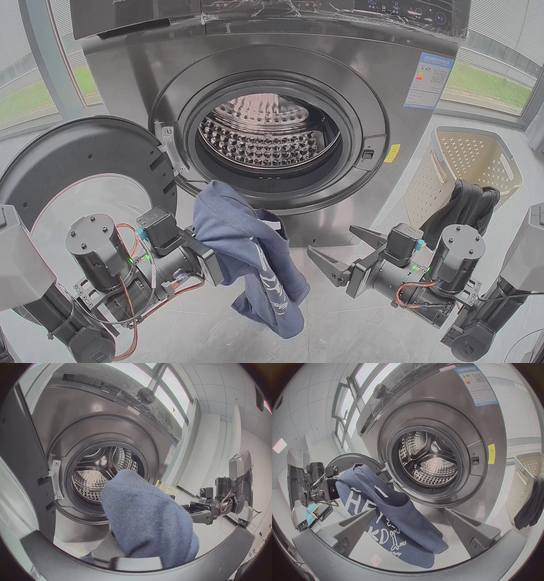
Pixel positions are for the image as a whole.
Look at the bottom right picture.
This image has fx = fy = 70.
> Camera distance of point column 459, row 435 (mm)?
158
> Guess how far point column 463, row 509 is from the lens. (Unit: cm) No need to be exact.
26
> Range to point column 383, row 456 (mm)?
376
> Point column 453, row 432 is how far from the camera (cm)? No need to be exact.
16
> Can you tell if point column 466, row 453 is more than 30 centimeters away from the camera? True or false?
False.
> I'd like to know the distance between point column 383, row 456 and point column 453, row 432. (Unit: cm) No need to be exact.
33
